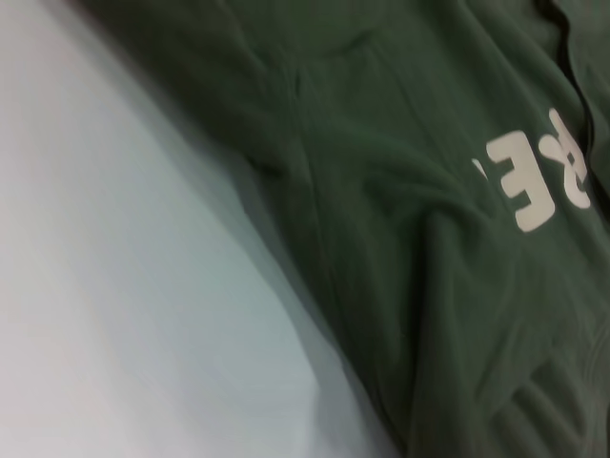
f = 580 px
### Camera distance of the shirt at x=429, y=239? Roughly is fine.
24 cm

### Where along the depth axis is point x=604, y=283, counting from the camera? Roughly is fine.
34 cm

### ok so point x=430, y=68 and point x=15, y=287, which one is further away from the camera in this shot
point x=430, y=68

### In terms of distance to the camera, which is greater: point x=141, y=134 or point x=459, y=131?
point x=459, y=131

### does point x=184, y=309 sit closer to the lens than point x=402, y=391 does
yes

